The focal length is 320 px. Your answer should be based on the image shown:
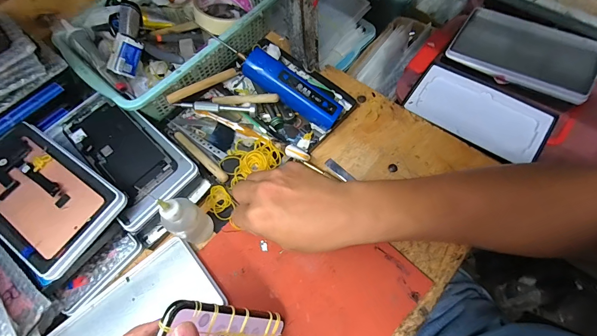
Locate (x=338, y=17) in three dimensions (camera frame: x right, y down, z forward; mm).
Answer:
(74, -278, 590)

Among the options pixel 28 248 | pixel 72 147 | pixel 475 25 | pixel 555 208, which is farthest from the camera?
pixel 475 25

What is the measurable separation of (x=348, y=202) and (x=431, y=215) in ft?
0.24

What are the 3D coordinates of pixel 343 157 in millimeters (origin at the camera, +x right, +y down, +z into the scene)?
(56, -13, 403)

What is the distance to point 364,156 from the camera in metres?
0.40

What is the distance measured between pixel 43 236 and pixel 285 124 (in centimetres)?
28.5

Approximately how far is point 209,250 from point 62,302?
0.523 ft

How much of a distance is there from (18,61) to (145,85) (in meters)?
0.13

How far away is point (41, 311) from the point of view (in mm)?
306

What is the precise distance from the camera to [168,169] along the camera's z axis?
379mm

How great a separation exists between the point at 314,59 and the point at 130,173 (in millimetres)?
285

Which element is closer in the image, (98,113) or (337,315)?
(337,315)

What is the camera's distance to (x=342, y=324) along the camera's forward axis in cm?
32.3

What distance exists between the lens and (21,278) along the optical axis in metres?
0.32

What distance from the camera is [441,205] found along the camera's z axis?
0.927 feet

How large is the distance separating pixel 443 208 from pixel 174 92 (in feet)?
1.11

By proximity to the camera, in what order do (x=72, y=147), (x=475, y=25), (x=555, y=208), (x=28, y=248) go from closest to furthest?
(x=555, y=208), (x=28, y=248), (x=72, y=147), (x=475, y=25)

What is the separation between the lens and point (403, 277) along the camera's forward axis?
336mm

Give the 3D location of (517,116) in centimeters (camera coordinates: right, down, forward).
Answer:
(28.9, -6.8, 42.3)

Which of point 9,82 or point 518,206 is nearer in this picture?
point 518,206

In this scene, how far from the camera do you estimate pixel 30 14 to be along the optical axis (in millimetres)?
391

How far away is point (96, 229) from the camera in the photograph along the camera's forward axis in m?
0.32

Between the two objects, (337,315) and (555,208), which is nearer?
(555,208)
